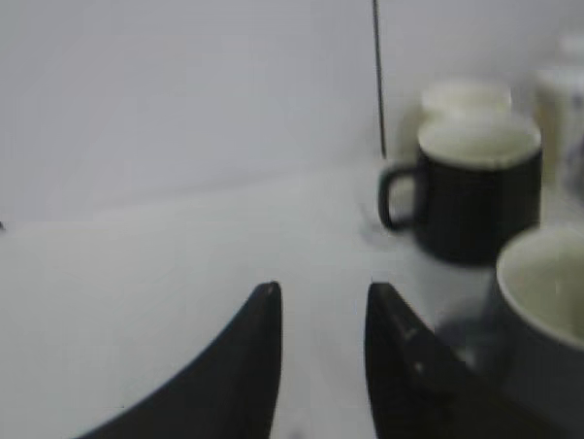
fingertips to the pale paper cup at x=467, y=98, forward component along the gripper's axis only in centimeters? Answer in a sentence. The approach depth from the fingertips to the pale paper cup at x=467, y=98 is about 31.8 centimeters.
How much should the hand move in the plane perpendicular to the gripper's axis to point right at the pale paper cup at x=467, y=98 in centimeters? Answer in a sentence. To face the pale paper cup at x=467, y=98 head-on, the hand should translate 13.1 centimeters to the right and 0.0 centimeters up.
How far to the side of the end effector does the gray cup at x=564, y=313 lie in centimeters? Answer in a sentence. Measured left/right from the fingertips, the gray cup at x=564, y=313 sits 12.9 centimeters to the right.
How far is it from the fingertips to the black mug at x=474, y=186 in centimeters? Answer in a sentence. Measured from the fingertips, the black mug at x=474, y=186 is 21.4 centimeters away.
Would the gray cup at x=564, y=313 remain out ahead of the end effector after it moves 20 centimeters forward? no
